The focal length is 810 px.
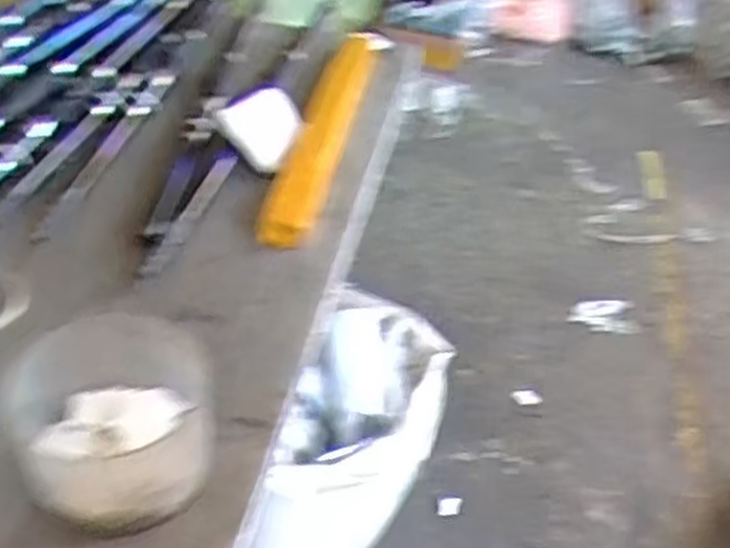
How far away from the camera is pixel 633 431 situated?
1.615 m

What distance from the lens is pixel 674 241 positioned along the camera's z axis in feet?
7.381

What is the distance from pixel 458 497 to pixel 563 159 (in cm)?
139.1

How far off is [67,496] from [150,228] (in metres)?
0.269

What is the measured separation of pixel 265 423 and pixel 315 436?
1.759 ft

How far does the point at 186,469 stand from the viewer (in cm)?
50.0

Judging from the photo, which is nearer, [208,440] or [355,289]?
[208,440]

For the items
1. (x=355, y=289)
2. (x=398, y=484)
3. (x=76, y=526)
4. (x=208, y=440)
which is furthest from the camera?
(x=355, y=289)

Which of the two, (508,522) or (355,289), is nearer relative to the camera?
(355,289)

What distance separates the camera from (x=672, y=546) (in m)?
1.430

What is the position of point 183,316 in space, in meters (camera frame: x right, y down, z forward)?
(-0.141, 0.033, 0.621)

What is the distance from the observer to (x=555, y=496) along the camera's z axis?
4.864 ft

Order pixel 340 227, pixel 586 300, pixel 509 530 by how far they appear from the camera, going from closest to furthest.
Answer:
pixel 340 227 < pixel 509 530 < pixel 586 300

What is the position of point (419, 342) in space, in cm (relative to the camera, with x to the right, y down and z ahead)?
(7.8, 9.8, 116.6)

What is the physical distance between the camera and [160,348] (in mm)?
532

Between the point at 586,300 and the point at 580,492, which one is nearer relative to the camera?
the point at 580,492

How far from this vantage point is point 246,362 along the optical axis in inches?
22.94

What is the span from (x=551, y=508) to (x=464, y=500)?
15.7cm

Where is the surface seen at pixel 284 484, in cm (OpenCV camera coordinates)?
(-10.2, 26.7, 102.2)

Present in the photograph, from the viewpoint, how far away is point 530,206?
7.534 ft

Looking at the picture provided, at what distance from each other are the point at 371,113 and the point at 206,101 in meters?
0.183

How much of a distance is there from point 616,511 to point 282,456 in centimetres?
73.8

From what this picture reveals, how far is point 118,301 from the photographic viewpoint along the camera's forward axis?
2.028 feet
